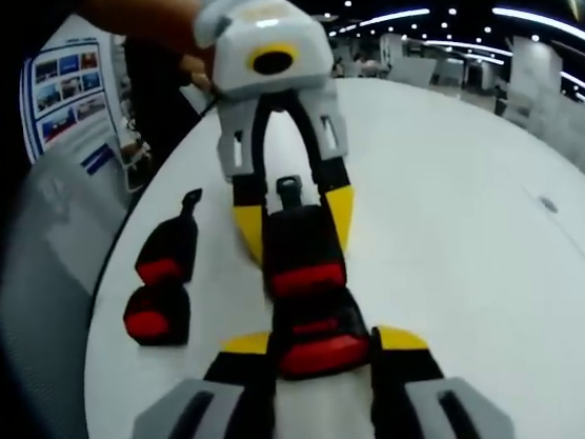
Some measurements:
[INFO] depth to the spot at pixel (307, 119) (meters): 0.15
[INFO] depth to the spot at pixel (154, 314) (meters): 0.11
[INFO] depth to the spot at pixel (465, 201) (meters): 0.19
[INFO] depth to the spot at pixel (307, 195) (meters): 0.24
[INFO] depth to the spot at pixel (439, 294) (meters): 0.12
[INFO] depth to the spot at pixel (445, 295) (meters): 0.12
